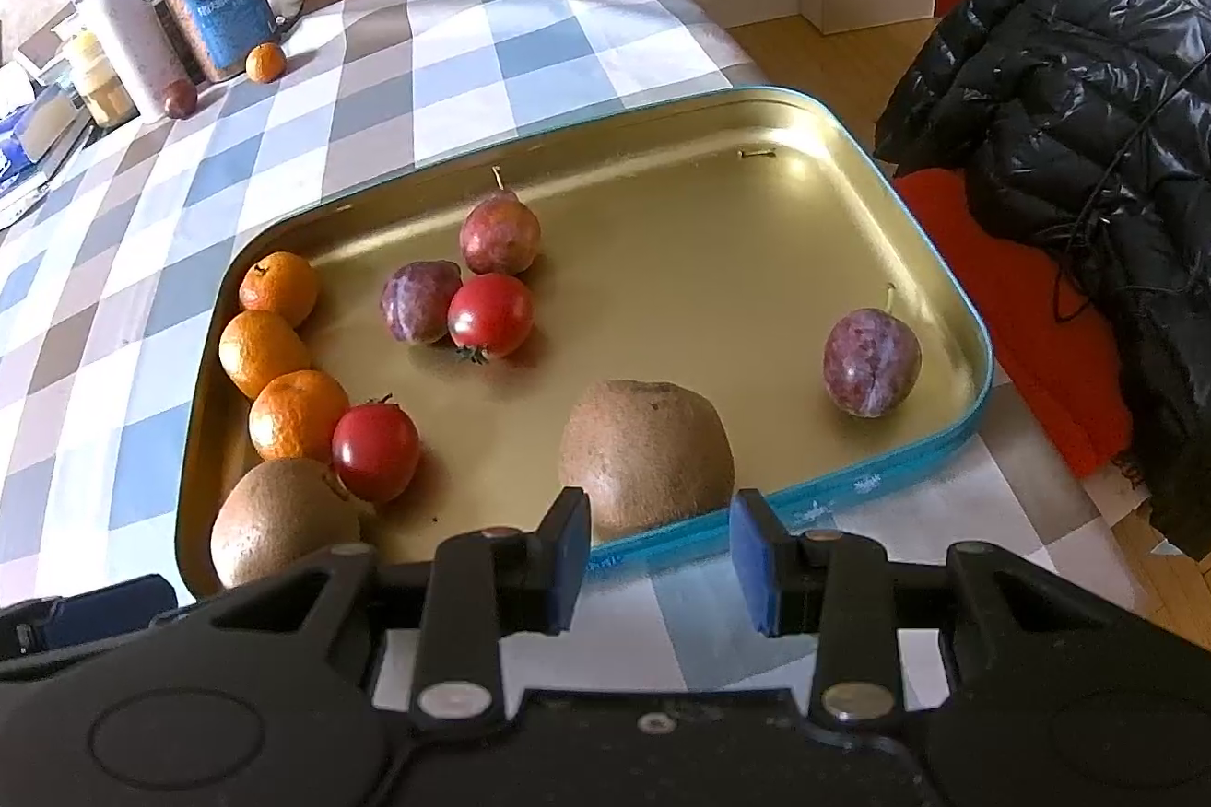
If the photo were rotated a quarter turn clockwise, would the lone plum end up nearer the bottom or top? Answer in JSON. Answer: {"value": "bottom"}
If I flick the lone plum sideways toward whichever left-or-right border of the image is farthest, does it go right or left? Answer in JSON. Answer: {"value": "left"}
